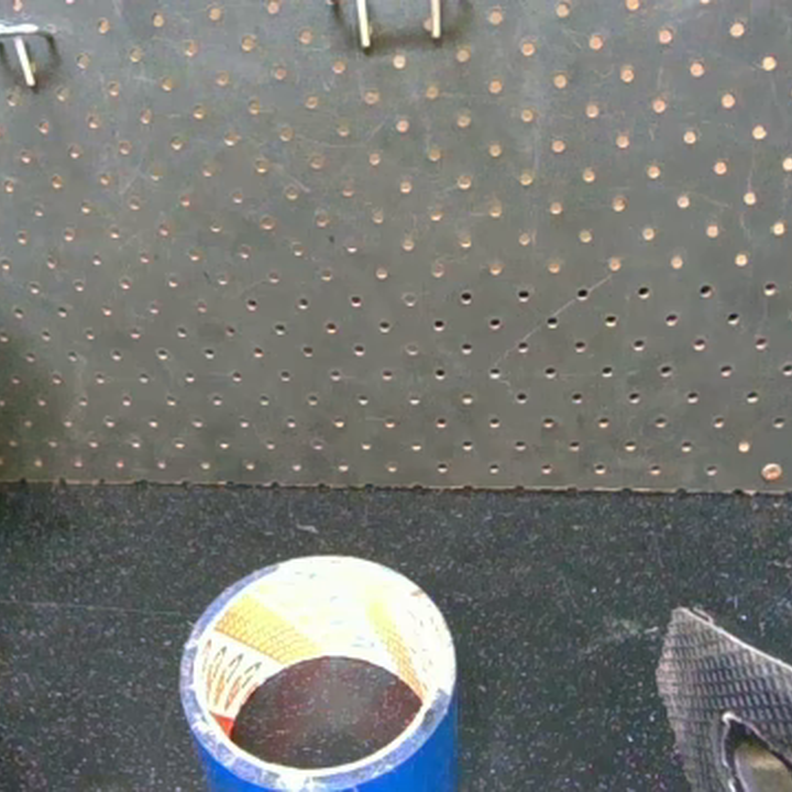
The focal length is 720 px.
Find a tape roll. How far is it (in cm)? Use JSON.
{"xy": [326, 606], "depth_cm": 27.2}
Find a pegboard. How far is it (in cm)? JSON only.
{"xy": [601, 243], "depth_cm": 30.6}
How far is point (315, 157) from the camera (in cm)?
31.4
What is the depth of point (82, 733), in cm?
27.0
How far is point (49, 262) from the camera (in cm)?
36.3
